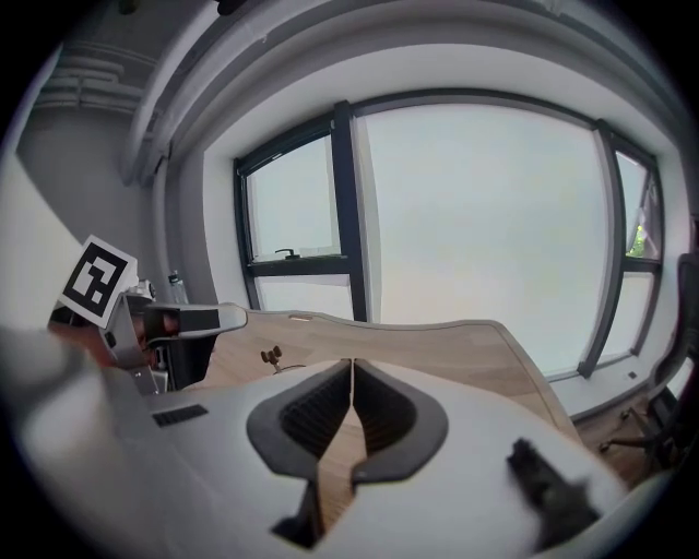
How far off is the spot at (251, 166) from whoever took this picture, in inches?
39 in
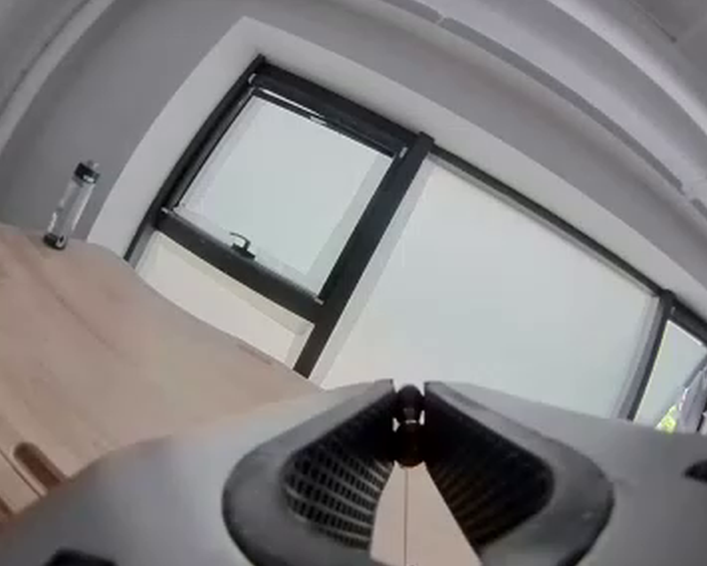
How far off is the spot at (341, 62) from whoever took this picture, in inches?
40 in
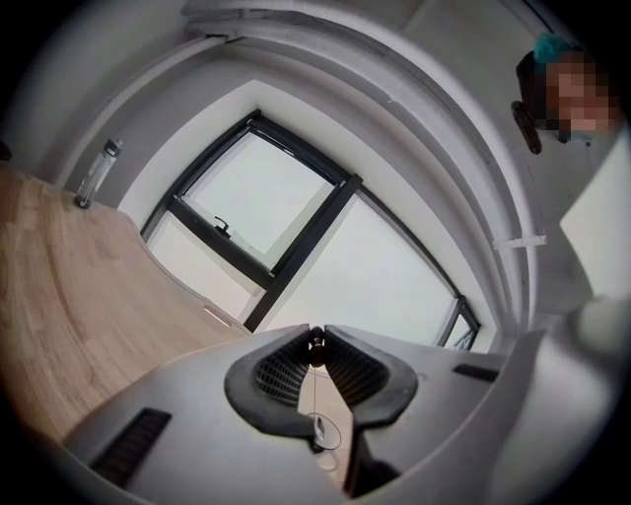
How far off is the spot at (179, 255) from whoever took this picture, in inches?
30 in
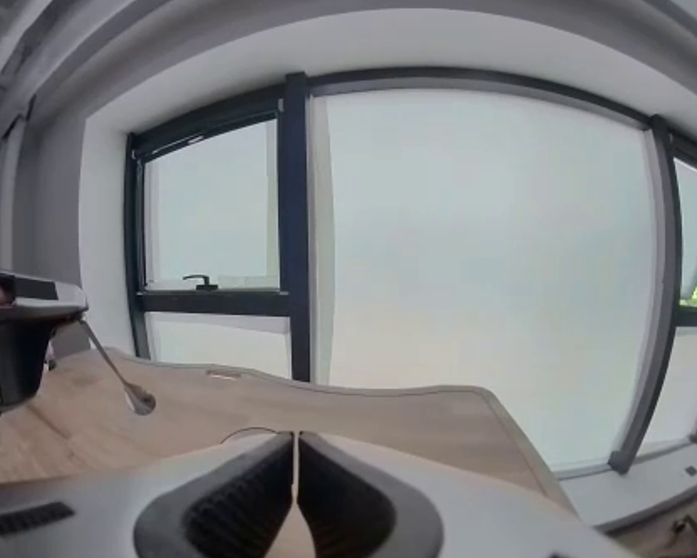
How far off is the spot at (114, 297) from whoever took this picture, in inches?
36 in
